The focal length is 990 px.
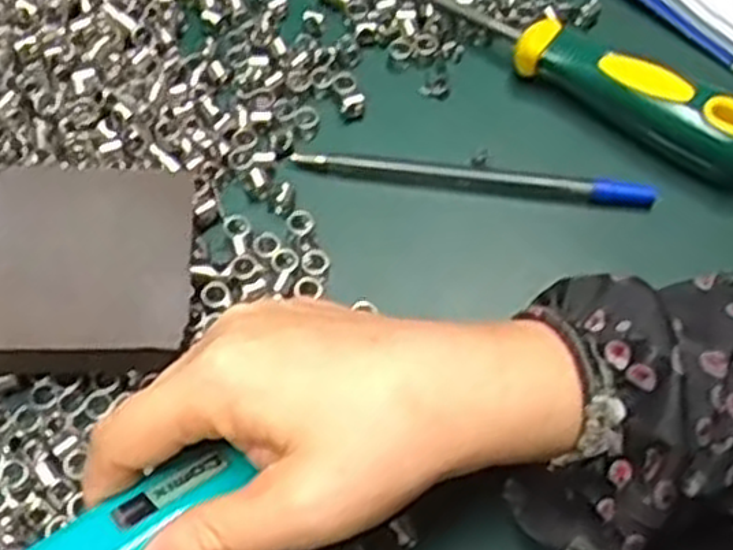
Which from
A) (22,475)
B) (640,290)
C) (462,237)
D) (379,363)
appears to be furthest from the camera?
(462,237)

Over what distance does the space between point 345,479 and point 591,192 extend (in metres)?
0.194

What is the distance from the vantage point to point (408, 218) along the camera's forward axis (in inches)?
15.33

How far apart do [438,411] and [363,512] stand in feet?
0.104

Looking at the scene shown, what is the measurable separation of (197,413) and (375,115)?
192 millimetres

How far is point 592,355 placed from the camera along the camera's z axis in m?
0.270

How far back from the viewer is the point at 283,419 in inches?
9.88

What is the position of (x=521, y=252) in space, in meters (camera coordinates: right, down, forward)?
(0.060, -0.009, 0.389)

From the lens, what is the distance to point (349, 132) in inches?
16.10

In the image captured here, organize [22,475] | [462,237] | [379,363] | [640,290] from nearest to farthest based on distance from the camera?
[379,363], [640,290], [22,475], [462,237]

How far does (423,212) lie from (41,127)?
0.496ft

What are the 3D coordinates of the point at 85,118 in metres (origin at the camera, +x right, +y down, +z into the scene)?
(-0.111, -0.062, 0.384)

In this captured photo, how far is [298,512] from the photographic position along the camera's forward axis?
0.246m

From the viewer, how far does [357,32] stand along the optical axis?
1.419 feet

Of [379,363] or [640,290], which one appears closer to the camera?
[379,363]

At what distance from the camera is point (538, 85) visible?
41.9 centimetres

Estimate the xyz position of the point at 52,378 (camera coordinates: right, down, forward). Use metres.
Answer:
(-0.111, 0.036, 0.344)

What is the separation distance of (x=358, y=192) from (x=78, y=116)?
0.374ft

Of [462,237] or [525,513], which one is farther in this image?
[462,237]

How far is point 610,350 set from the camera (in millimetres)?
270

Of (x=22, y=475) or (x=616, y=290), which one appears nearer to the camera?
(x=616, y=290)

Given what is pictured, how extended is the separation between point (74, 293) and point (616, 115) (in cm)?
22.2

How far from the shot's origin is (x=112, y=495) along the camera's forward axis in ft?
0.901
